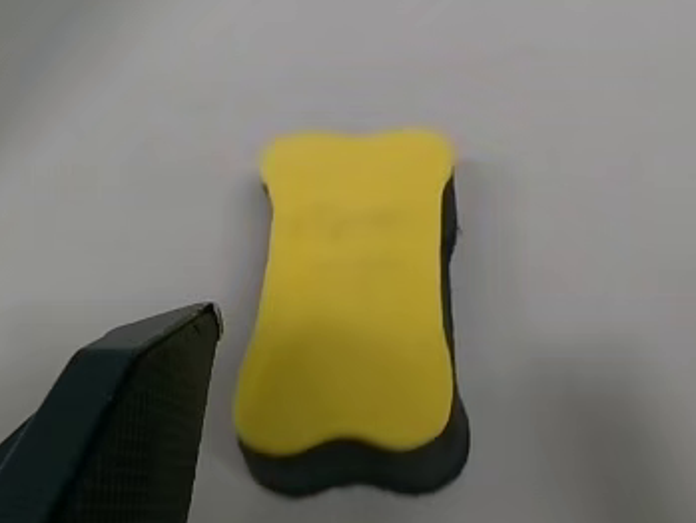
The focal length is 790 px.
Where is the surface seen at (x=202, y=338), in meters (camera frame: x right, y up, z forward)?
(-0.018, -0.009, 0.097)

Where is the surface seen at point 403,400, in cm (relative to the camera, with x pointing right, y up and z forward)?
(0.8, -2.1, 11.7)

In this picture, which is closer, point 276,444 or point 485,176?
point 276,444

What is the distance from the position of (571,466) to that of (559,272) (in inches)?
1.52

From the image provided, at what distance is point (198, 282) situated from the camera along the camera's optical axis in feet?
0.496

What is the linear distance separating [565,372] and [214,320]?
6.4cm

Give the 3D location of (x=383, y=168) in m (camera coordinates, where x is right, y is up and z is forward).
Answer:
(0.007, 0.017, 0.147)

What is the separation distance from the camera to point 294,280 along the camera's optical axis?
0.435ft

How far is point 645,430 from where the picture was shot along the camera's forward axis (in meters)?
0.123

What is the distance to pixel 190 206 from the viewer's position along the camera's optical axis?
0.534 ft

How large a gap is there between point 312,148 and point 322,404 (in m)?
0.055

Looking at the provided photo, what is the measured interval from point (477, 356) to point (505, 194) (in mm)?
38

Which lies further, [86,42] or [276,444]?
[86,42]

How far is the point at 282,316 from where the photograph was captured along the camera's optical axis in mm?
129

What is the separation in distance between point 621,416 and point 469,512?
0.097 ft

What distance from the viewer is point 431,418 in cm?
11.5

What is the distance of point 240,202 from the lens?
0.163 meters

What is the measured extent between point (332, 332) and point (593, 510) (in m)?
0.048

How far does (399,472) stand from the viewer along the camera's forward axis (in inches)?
4.63

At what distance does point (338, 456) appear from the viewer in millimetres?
118
